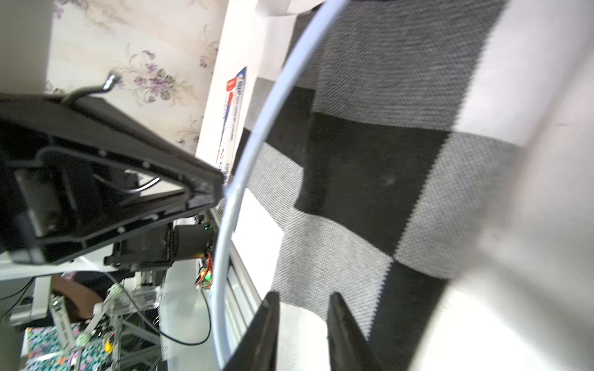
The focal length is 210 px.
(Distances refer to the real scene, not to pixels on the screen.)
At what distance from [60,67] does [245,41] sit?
15.88 inches

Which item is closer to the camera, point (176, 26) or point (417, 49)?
point (417, 49)

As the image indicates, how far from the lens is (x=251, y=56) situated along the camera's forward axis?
14.50 inches

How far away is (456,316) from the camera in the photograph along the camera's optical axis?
0.384 ft

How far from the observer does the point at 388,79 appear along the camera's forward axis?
0.469 ft

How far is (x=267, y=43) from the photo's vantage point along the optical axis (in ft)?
0.996

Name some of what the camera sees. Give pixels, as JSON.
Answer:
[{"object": "hanger", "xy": [257, 128]}]

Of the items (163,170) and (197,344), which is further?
(197,344)

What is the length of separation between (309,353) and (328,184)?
13.7cm

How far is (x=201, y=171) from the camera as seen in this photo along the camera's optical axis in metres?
0.102

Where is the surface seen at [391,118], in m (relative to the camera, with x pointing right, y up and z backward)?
(0.062, 0.041, -0.140)

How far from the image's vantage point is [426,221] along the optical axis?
0.120 meters

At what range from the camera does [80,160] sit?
94 mm

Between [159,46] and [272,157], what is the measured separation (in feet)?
1.570

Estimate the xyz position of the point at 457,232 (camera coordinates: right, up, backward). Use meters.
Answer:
(0.087, -0.025, -0.114)

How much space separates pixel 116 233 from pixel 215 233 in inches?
12.34

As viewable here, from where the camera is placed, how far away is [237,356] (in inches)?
2.45
